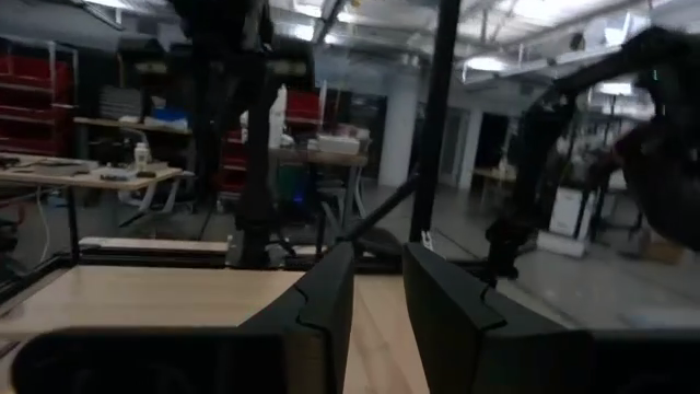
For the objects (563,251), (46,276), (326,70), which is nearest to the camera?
(46,276)

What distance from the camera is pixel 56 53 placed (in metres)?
3.33

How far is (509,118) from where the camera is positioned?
4.78m

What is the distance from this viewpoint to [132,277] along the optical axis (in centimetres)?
55.7

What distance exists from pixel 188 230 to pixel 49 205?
1493mm

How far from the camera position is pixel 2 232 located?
2530 millimetres

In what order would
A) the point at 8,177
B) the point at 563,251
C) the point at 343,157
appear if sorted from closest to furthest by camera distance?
the point at 8,177, the point at 343,157, the point at 563,251

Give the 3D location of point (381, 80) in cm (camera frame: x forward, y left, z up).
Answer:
(468.4, -37.8, 159.4)

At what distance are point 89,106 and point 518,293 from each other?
4349 millimetres

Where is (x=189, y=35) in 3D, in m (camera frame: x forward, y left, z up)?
(0.338, 0.157, 0.159)

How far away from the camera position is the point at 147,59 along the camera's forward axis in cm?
35.2

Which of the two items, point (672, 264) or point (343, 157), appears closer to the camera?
point (343, 157)

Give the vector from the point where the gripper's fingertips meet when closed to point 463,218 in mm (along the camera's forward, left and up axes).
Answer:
(4059, -1292, -186)

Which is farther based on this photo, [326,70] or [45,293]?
[326,70]

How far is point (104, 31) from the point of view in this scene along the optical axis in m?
3.61

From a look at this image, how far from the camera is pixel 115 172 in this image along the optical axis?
6.221 feet

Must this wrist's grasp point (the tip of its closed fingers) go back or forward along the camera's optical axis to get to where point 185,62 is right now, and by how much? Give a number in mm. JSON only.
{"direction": "forward", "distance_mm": 238}

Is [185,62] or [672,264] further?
[672,264]

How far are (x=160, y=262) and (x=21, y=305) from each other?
258mm

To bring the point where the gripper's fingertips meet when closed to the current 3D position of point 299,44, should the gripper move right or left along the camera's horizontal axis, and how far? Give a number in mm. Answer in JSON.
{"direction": "left", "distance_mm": 67}

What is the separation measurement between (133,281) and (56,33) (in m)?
4.33

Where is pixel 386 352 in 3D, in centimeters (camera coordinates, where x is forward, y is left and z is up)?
(50.3, -4.8, -21.6)

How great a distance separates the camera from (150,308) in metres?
0.48

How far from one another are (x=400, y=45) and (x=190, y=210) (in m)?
3.29

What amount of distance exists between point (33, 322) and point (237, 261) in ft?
1.12

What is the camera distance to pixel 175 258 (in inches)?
28.30

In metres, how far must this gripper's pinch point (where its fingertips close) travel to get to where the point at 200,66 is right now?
0.32
